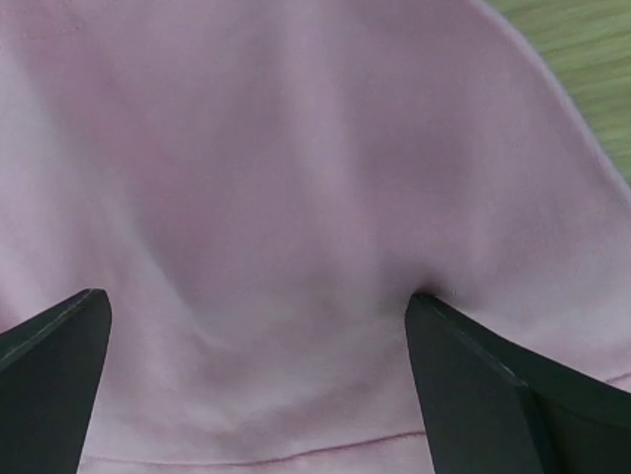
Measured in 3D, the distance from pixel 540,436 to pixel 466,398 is 2.8 cm.
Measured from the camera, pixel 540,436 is 8.1 cm away.
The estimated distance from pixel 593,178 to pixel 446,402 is 6.8 cm.
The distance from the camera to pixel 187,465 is 16.7 cm.
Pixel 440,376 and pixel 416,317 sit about 2.1 cm from each other.
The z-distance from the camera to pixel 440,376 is 12.5 cm.
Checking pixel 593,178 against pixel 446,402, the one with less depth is pixel 446,402.
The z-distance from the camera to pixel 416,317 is 14.3 cm.
